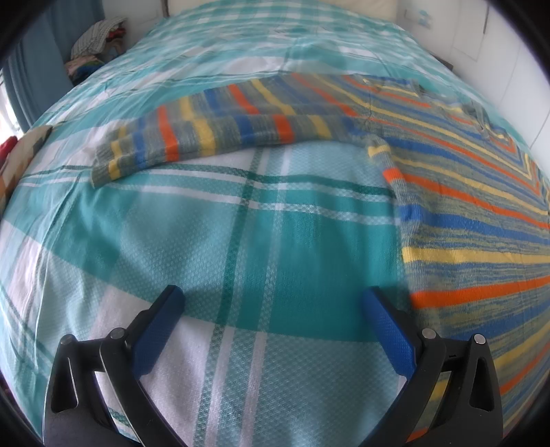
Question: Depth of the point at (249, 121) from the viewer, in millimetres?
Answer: 146

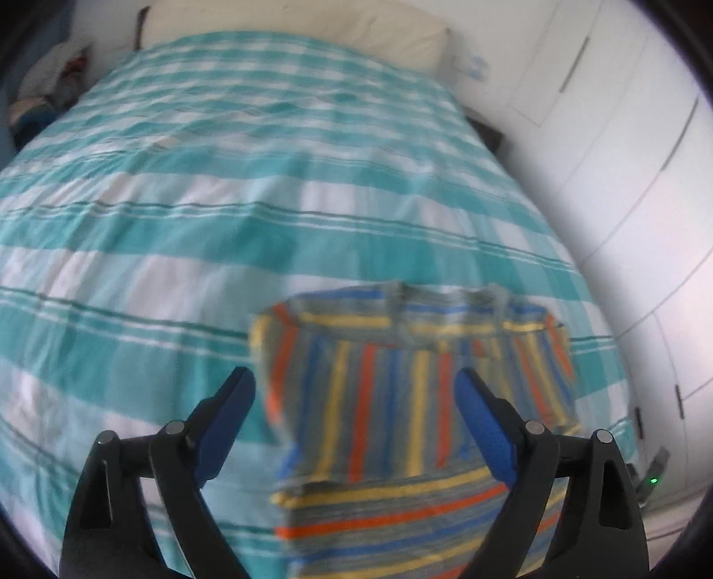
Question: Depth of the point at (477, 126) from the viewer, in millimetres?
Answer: 1156

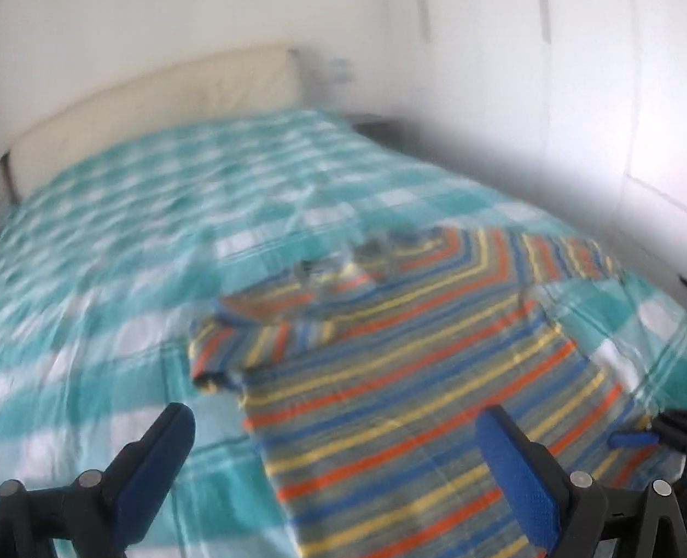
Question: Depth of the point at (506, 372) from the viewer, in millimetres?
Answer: 308

